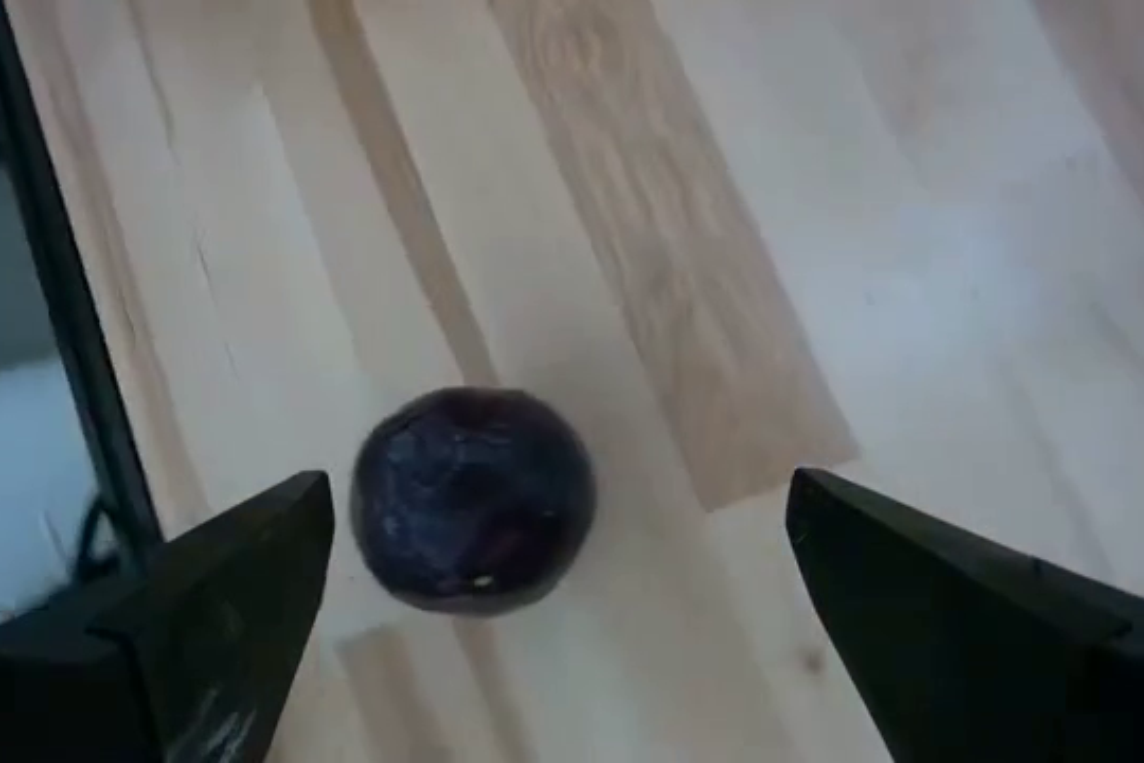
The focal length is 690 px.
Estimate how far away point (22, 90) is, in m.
0.28
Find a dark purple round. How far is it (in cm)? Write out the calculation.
Location: (473, 473)
Opposite edges: (352, 501), (594, 501)
Span in pixels = 594 - 352 = 242 px
Real span ≈ 6.2 cm
Depth = focal length * real span / span in pixels = 690 * 6.2 / 242 = 17.7 cm
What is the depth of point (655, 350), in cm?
20.8
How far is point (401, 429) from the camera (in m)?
0.17
